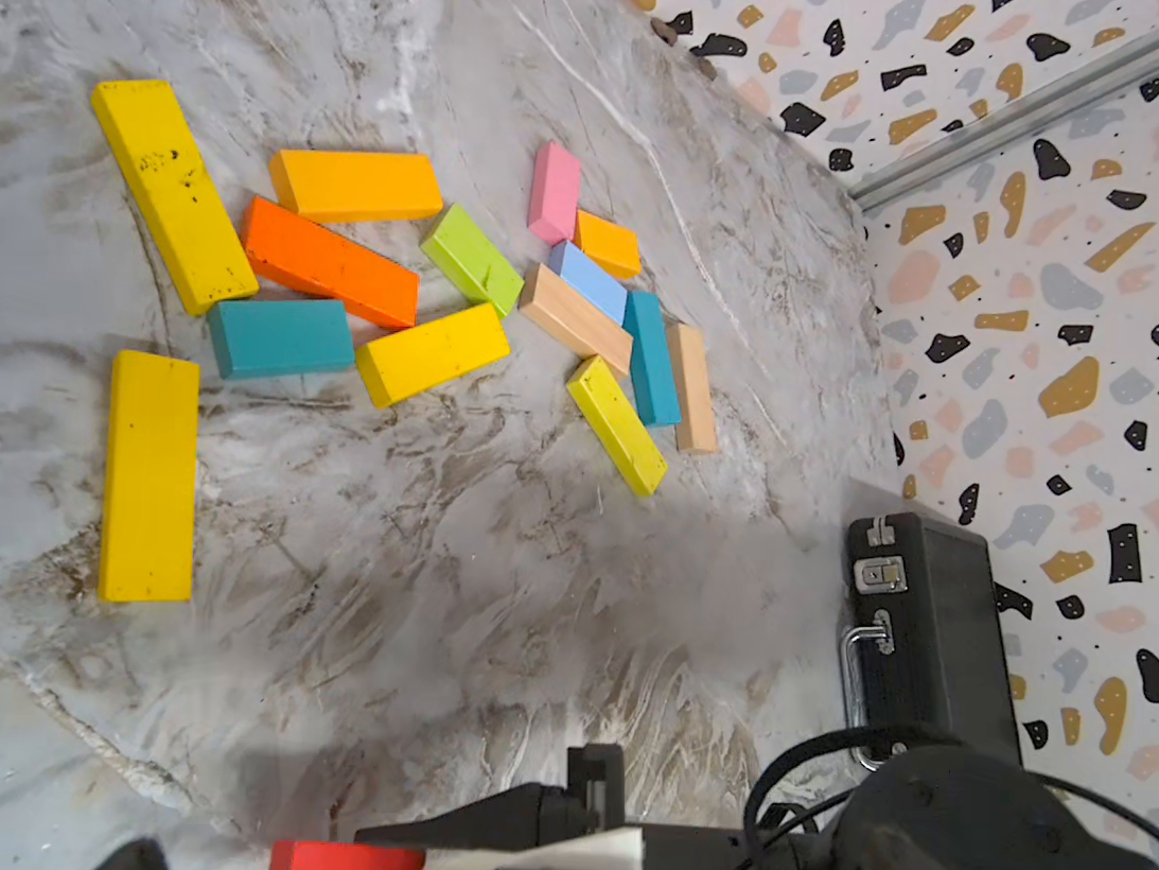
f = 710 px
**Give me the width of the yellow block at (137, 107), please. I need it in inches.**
About 1.2 inches.

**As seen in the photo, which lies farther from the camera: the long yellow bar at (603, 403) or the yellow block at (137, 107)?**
The long yellow bar.

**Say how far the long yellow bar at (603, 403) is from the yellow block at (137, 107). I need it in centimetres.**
About 28.3 centimetres.

